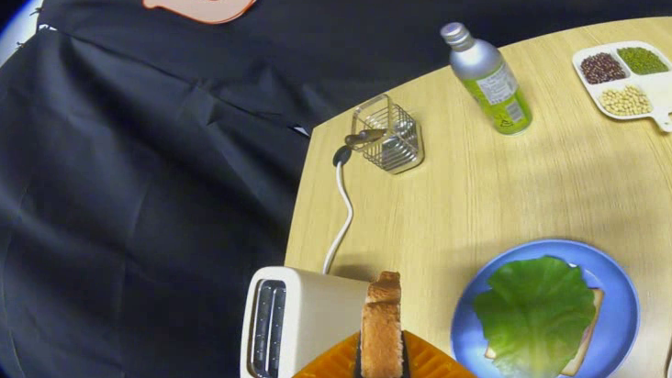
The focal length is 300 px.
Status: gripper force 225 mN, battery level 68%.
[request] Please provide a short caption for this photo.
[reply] A gripper holds a slice of toasted bread above a wooden table set with various kitchen items.
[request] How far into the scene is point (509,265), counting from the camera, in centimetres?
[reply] 27.0 cm.
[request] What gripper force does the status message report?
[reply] The reported gripper force is 225 mN.
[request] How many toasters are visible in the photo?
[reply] One toaster
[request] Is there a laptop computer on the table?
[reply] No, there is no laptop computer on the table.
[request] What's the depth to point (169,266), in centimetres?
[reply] 72.7 cm.
